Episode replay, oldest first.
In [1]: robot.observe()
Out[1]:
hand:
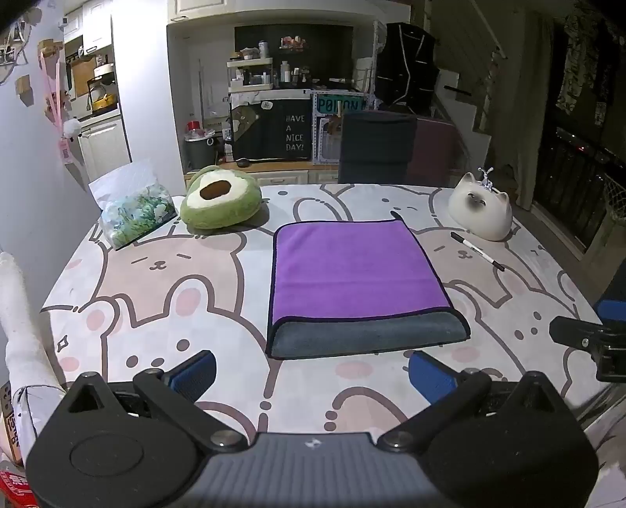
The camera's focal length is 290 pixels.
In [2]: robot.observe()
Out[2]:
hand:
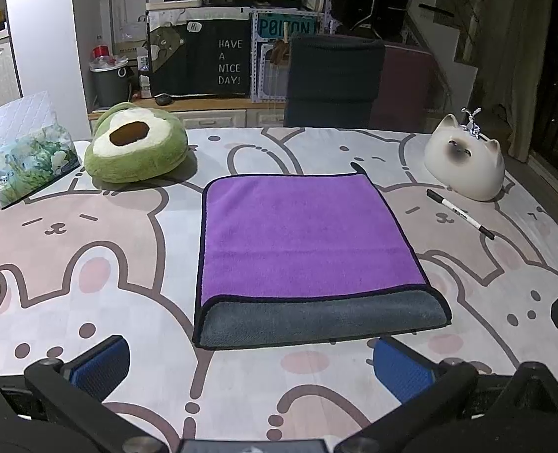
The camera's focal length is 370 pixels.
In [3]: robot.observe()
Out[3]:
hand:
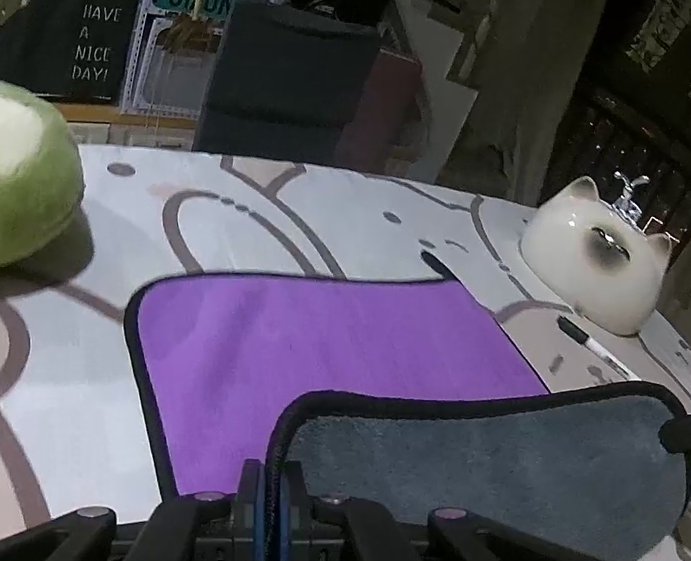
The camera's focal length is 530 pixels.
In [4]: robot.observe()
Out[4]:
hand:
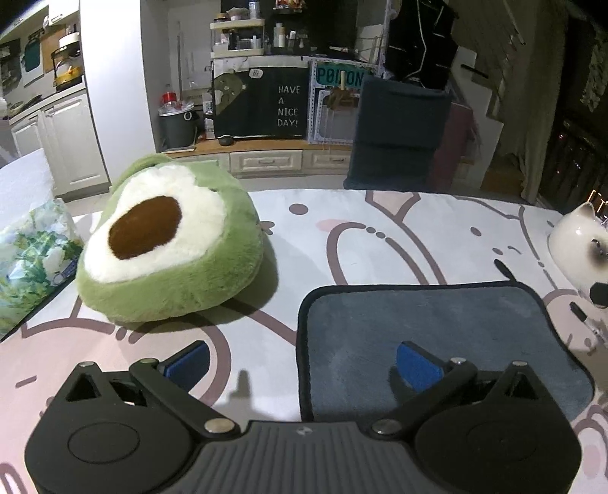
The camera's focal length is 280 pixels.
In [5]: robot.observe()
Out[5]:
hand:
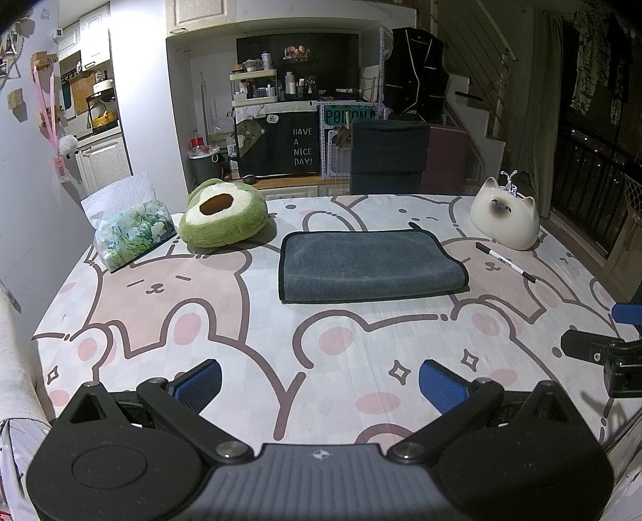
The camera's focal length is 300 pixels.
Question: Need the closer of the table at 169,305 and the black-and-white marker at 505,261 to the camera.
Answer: table

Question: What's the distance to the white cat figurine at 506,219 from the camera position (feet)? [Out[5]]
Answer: 1.7

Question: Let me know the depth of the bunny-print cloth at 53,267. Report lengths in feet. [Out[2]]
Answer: 1.4

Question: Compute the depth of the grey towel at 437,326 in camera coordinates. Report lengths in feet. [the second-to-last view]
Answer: 0.8

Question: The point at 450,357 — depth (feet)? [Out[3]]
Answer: 1.2

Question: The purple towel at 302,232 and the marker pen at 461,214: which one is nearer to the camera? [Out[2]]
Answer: purple towel

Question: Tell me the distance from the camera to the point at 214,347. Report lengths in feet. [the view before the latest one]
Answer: 0.7

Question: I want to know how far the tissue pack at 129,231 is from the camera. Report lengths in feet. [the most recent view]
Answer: 1.7

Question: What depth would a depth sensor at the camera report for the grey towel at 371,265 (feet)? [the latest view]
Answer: 1.6

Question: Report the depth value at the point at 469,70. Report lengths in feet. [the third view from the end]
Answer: 7.7

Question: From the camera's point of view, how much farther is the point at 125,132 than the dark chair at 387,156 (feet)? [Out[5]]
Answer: 1.2

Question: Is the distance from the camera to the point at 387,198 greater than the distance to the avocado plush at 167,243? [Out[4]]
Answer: Yes.

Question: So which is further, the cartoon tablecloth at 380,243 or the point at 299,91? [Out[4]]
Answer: point at 299,91

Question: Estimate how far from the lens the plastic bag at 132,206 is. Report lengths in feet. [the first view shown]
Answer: 1.8

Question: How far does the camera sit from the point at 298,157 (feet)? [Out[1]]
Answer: 7.0

